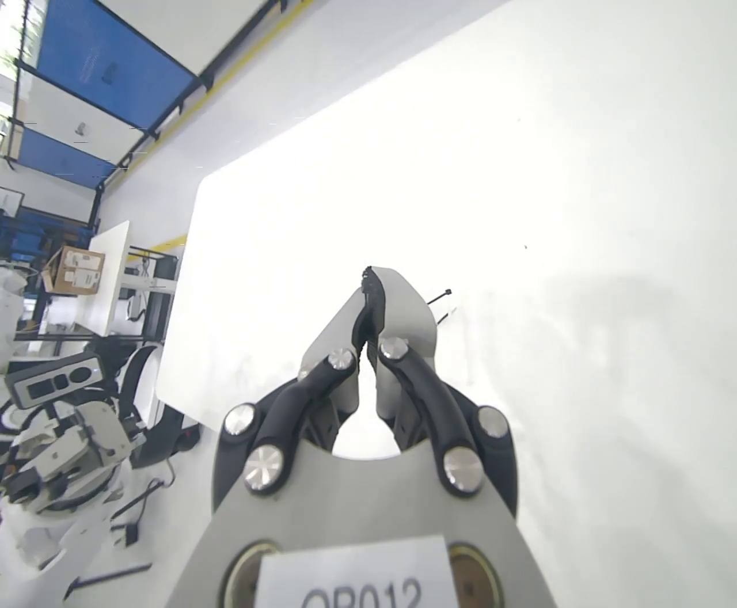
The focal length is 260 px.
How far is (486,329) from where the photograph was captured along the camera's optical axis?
251 millimetres

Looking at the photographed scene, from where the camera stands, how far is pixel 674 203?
18.8 centimetres

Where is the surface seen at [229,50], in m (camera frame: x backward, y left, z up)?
(-2.130, 1.308, 1.947)

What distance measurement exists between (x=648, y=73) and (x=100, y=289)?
85.63 inches

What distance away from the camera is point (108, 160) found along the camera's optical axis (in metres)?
3.089

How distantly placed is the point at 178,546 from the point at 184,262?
2.153 m

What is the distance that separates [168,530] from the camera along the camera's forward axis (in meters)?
1.703

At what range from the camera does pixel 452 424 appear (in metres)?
0.064

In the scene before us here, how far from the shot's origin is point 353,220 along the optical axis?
382 millimetres

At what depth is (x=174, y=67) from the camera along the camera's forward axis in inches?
87.59

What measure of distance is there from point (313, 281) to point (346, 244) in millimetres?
81

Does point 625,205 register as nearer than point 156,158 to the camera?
Yes

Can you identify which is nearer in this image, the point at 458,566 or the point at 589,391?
the point at 458,566

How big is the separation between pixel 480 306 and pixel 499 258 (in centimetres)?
5.2

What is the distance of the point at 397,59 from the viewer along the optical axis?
1.299 m

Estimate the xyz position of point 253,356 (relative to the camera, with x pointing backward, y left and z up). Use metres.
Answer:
(-0.453, 0.236, -0.127)

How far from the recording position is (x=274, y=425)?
2.52 inches

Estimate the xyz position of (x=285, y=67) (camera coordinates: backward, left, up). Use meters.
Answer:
(-1.780, 0.701, 1.514)

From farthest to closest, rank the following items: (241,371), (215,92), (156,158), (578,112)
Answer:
(156,158) → (215,92) → (241,371) → (578,112)

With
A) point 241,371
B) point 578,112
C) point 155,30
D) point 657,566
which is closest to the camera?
point 657,566

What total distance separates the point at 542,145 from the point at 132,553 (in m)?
3.412

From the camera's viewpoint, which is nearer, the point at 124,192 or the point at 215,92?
the point at 215,92

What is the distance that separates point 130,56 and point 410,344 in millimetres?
3450
